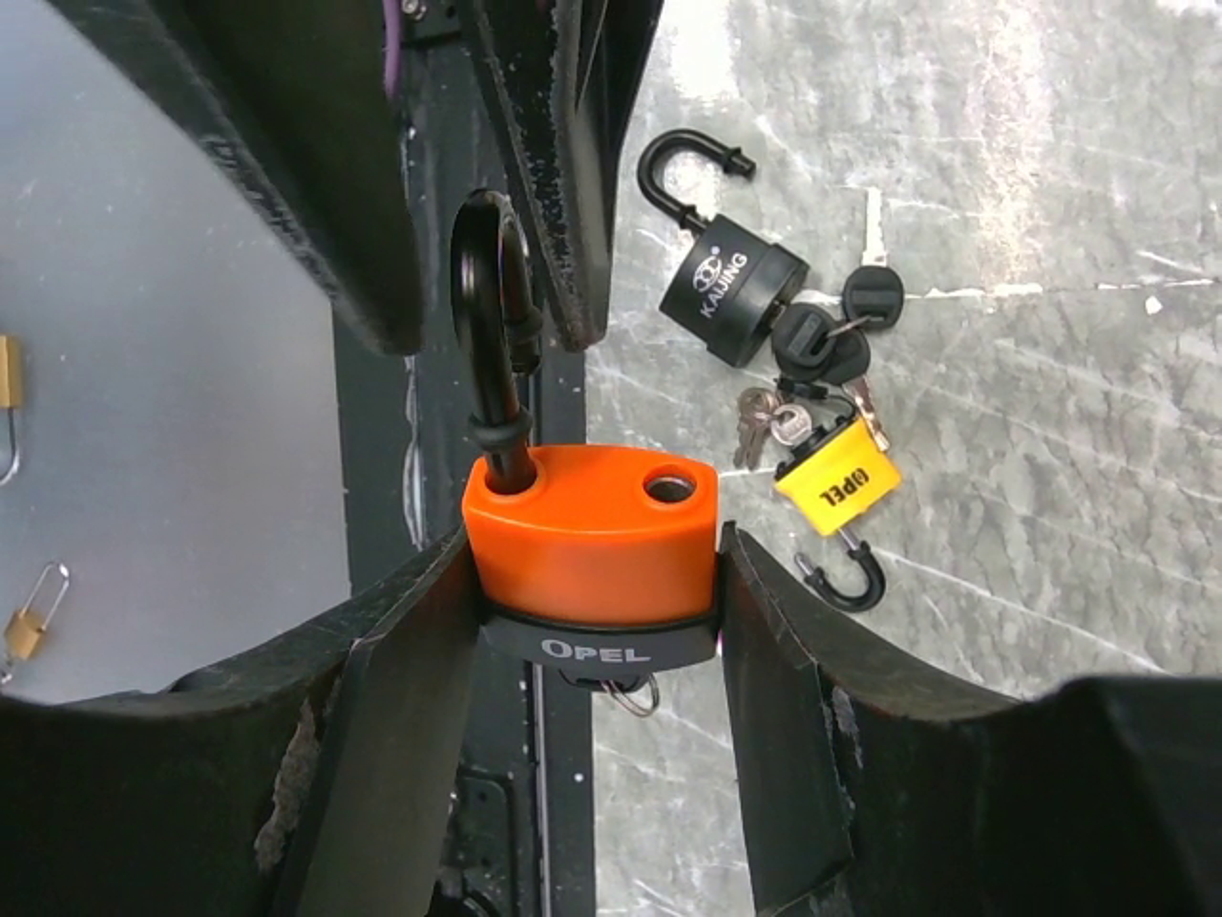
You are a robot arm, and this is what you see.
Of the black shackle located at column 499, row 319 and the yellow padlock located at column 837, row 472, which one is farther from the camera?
yellow padlock
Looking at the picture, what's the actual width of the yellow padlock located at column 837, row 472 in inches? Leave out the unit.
1.7
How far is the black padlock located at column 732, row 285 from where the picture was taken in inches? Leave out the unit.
13.3
